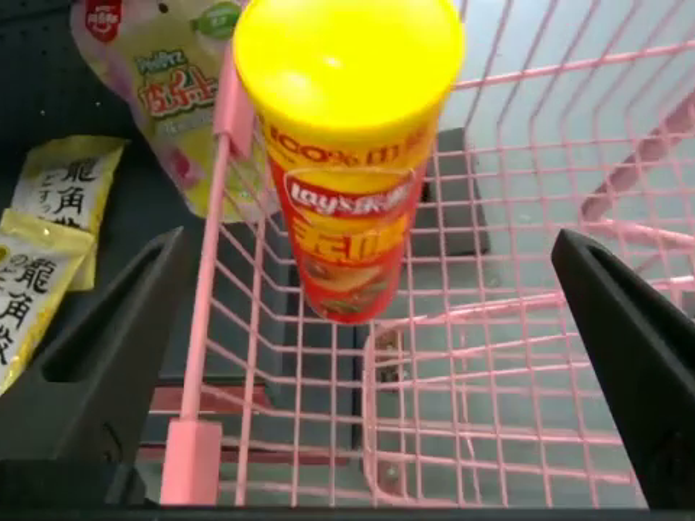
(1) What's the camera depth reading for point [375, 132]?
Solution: Close to 127 millimeters.
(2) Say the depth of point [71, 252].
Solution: Estimated at 481 millimeters.
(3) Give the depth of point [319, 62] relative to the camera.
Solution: I'd say 126 millimeters.
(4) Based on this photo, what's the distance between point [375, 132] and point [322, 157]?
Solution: Somewhere around 19 millimeters.
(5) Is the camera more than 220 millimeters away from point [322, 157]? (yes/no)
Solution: No
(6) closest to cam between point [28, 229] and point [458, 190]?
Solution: Point [28, 229] is the nearer one.
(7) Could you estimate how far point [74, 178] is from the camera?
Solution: Around 516 millimeters.
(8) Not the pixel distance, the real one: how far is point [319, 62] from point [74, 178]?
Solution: 492 millimeters
